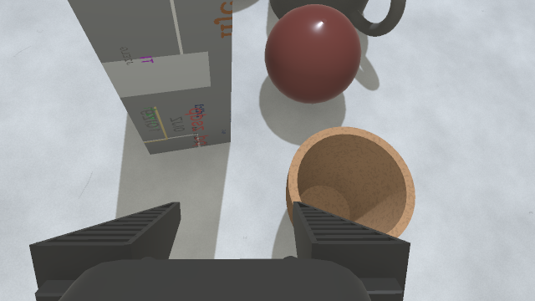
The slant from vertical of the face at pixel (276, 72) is 7 deg.
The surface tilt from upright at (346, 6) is 0 deg.
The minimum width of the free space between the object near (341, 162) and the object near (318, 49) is 4.0 cm.
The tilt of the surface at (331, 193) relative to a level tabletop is 1 deg.
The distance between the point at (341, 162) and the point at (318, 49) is 7.0 cm.
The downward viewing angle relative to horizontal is 66 deg.
